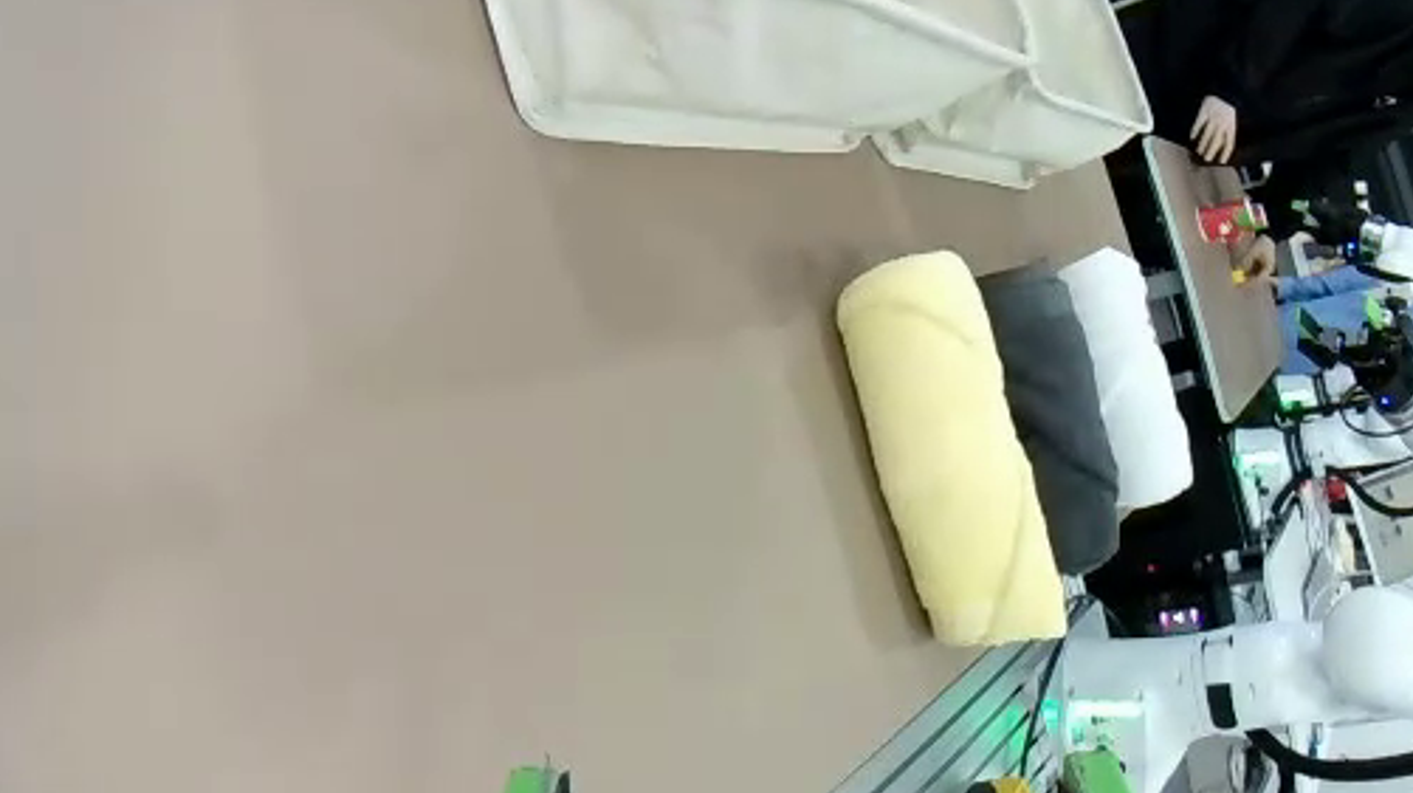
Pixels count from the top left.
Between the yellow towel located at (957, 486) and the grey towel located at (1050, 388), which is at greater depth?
The grey towel is further.

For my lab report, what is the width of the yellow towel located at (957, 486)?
Best guess: 0.076 m.

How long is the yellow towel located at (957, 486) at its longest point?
I make the yellow towel located at (957, 486) about 0.208 m.

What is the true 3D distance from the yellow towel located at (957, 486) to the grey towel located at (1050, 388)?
Estimated: 0.154 m.

